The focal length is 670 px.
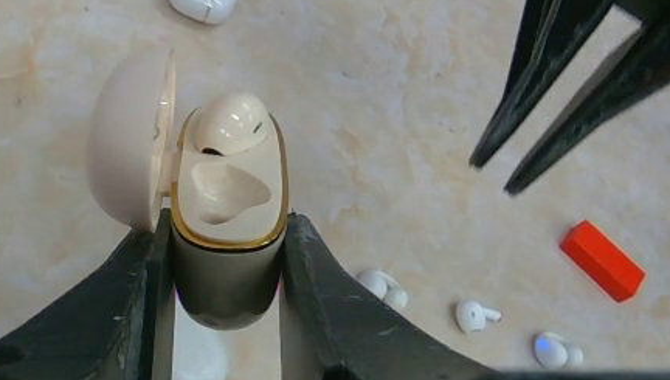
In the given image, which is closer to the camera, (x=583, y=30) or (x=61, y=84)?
(x=583, y=30)

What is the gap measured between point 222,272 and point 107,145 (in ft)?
0.105

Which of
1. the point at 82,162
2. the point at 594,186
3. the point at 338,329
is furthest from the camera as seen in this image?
the point at 594,186

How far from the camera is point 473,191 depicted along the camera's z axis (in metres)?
0.465

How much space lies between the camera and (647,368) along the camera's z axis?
0.449m

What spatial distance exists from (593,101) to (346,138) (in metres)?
0.232

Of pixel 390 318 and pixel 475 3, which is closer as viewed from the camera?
pixel 390 318

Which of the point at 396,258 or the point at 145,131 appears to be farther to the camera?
the point at 396,258

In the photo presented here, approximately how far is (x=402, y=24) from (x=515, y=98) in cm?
32.0

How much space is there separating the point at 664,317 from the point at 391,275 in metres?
0.204

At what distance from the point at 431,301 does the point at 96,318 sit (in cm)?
33.2

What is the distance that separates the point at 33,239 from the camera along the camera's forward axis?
0.309 meters

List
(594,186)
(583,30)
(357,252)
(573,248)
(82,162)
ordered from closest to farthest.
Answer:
(583,30), (82,162), (357,252), (573,248), (594,186)

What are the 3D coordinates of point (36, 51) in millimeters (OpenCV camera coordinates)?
(-173, -80, 363)

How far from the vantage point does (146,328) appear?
91mm

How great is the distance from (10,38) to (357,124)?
8.85 inches

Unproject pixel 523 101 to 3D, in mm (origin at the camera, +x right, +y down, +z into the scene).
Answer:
(59, -29, 226)

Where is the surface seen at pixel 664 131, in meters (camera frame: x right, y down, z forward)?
(0.272, -0.051, 0.609)

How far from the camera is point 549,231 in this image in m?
0.479

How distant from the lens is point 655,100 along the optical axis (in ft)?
2.075

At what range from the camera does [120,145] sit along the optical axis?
120 mm

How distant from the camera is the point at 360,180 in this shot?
0.426m

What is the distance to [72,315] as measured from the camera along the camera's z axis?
8.5cm
